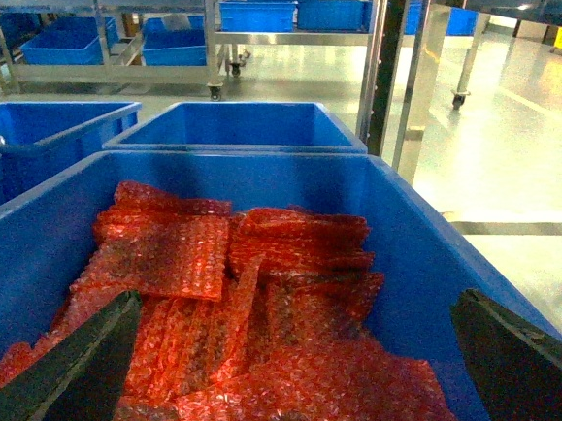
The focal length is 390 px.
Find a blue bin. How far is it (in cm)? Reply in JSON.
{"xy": [302, 127], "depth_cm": 92.6}
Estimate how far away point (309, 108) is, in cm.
90.2
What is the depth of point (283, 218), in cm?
41.1
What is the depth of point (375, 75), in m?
0.705
